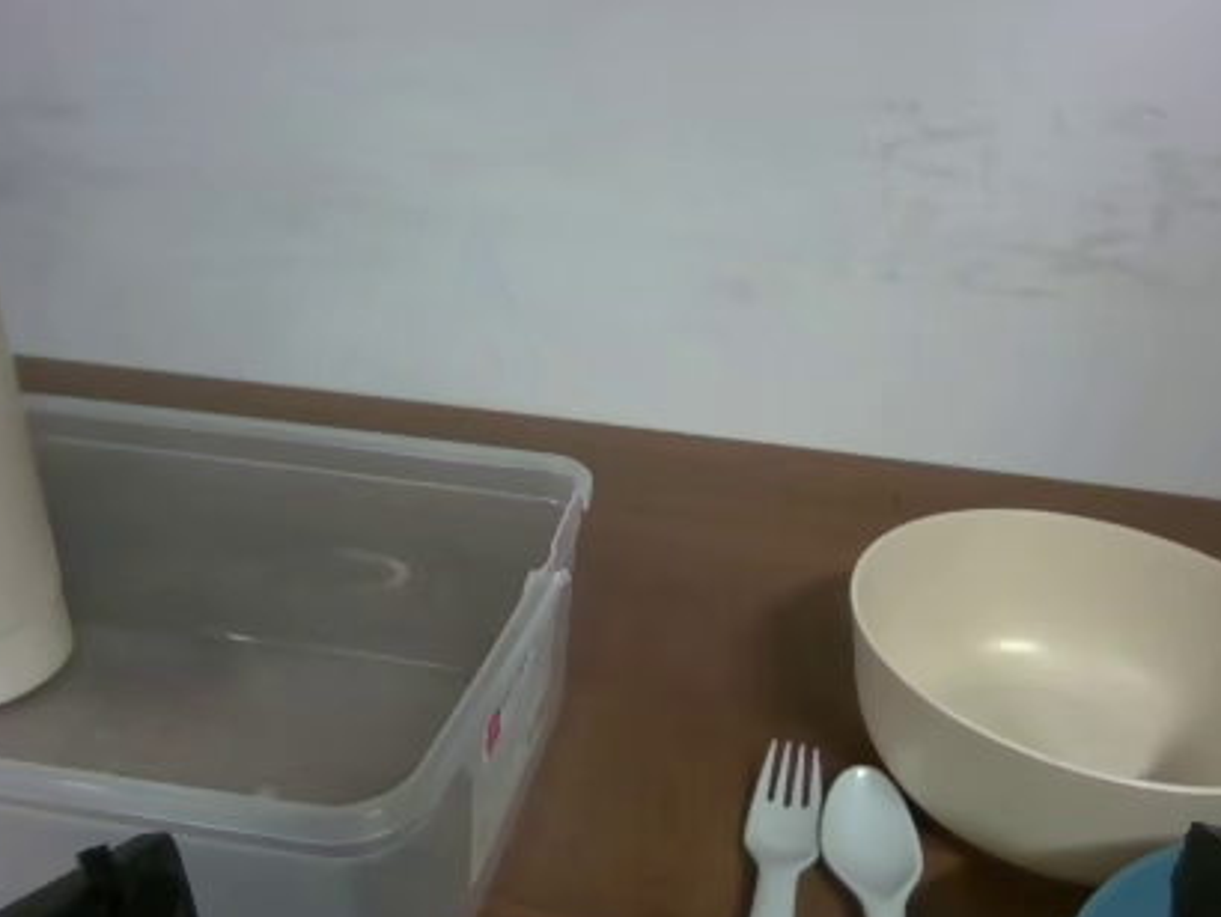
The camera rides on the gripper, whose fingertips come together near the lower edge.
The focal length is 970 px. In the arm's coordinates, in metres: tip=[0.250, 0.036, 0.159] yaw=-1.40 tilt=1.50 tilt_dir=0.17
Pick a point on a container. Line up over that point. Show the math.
Container: at (293, 713)
Going straight down, the gripper lands: below the image
Error right in the image ~ -0.135 m
Error up in the image ~ 0.228 m
Image right, in the arm's axes = (cos(yaw), sin(yaw)) = (cos(-1.40), sin(-1.40)) = (0.170, -0.985)
Image up, in the arm's axes = (-sin(yaw), cos(yaw)) = (0.985, 0.170)
Move = error right * image right + error up * image up = -0.135 * (0.170, -0.985) + 0.228 * (0.985, 0.170) = (0.202, 0.172) m
Target = tip + move = (0.250, 0.036) + (0.202, 0.172) = (0.452, 0.208) m
Distance to move = sqrt(0.202**2 + 0.172**2) = 0.265 m
Already lined up (within 0.02 m)? 0.265 >= 0.02, so no
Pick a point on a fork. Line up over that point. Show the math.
Fork: at (781, 817)
Going straight down, the gripper lands: below the image
Error right in the image ~ 0.049 m
Error up in the image ~ 0.177 m
Image right, in the arm's axes = (cos(yaw), sin(yaw)) = (cos(-1.40), sin(-1.40)) = (0.170, -0.985)
Image up, in the arm's axes = (-sin(yaw), cos(yaw)) = (0.985, 0.170)
Move = error right * image right + error up * image up = 0.049 * (0.170, -0.985) + 0.177 * (0.985, 0.170) = (0.183, -0.018) m
Target = tip + move = (0.250, 0.036) + (0.183, -0.018) = (0.433, 0.018) m
Distance to move = sqrt(0.183**2 + (-0.018)**2) = 0.184 m
Already lined up (within 0.02 m)? 0.184 >= 0.02, so no
